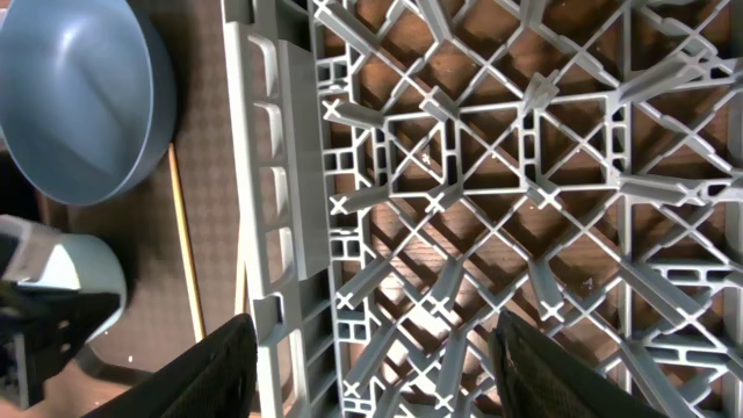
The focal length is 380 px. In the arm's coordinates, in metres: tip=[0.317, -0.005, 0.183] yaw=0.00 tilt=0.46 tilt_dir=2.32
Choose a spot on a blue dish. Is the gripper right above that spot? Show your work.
Blue dish: pixel (76, 98)
Going straight down, the gripper lands at: (453, 231)
Error right in the picture ≈ -0.377 m
Error up in the picture ≈ 0.117 m
Picture right, in the arm's axes = (cos(yaw), sin(yaw)) = (cos(0.00), sin(0.00)) = (1.000, 0.000)
Picture up, in the arm's axes = (-sin(yaw), cos(yaw)) = (0.000, 1.000)
Move = error right × picture right + error up × picture up = -0.377 × (1.000, 0.000) + 0.117 × (0.000, 1.000) = (-0.377, 0.117) m
Goal = tip + move = (0.317, -0.005) + (-0.377, 0.117) = (-0.060, 0.112) m
Length of the move = √((-0.377)² + 0.117²) = 0.395 m
Lined up (within 0.02 m)? 0.395 ≥ 0.02, so no
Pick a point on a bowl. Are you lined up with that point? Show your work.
Bowl: pixel (76, 273)
Going straight down, the gripper lands at: (453, 231)
Error right in the picture ≈ -0.324 m
Error up in the picture ≈ -0.048 m
Picture right, in the arm's axes = (cos(yaw), sin(yaw)) = (cos(0.00), sin(0.00)) = (1.000, 0.000)
Picture up, in the arm's axes = (-sin(yaw), cos(yaw)) = (0.000, 1.000)
Move = error right × picture right + error up × picture up = -0.324 × (1.000, 0.000) + (-0.048) × (0.000, 1.000) = (-0.324, -0.048) m
Goal = tip + move = (0.317, -0.005) + (-0.324, -0.048) = (-0.007, -0.053) m
Length of the move = √((-0.324)² + (-0.048)²) = 0.328 m
Lined up (within 0.02 m)? 0.328 ≥ 0.02, so no
